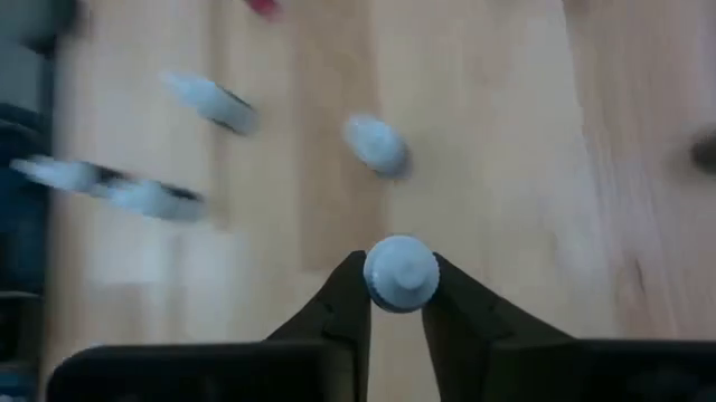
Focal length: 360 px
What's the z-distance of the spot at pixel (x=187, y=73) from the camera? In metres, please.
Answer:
0.231 meters
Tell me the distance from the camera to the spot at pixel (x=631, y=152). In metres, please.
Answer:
0.145 meters
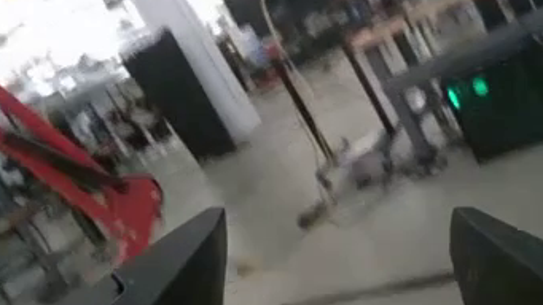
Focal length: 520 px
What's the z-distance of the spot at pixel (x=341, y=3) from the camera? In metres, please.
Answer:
3.125 meters
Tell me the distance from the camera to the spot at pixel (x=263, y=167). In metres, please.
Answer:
4.715 meters
